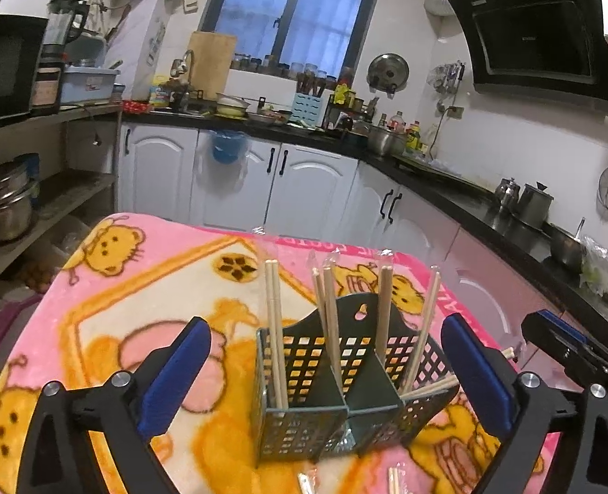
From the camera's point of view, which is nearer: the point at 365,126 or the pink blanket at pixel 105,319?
The pink blanket at pixel 105,319
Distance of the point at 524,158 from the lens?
About 95.8 centimetres
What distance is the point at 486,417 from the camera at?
About 6.3 centimetres
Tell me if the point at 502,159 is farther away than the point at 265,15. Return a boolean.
False
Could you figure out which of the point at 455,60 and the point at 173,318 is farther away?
The point at 455,60
